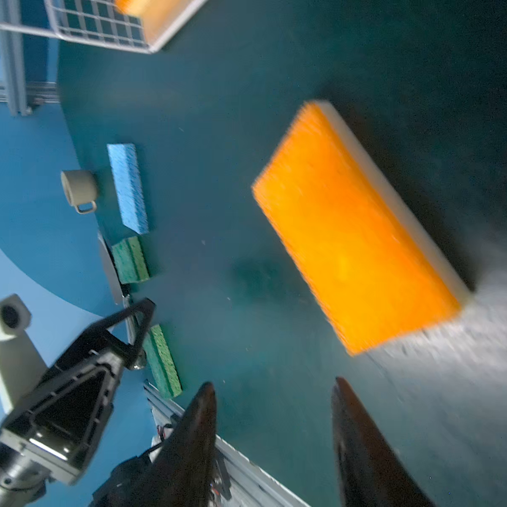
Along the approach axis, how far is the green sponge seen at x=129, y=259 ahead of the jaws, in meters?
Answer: 0.351 meters more.
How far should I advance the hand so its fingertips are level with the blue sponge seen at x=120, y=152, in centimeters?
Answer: Looks like 34.8 centimeters.
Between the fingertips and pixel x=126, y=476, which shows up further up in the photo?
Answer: The fingertips are further up in the photo.
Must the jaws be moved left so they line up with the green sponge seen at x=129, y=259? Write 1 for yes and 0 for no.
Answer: 1
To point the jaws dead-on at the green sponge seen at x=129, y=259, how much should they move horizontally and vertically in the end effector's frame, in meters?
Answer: It's 0.235 meters to the left and 0.154 meters down in the gripper's frame.
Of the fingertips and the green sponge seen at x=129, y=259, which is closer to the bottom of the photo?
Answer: The fingertips are nearer the bottom of the photo than the green sponge seen at x=129, y=259.
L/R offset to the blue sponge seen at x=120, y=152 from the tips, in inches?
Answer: 8.2 inches to the left, more or less.
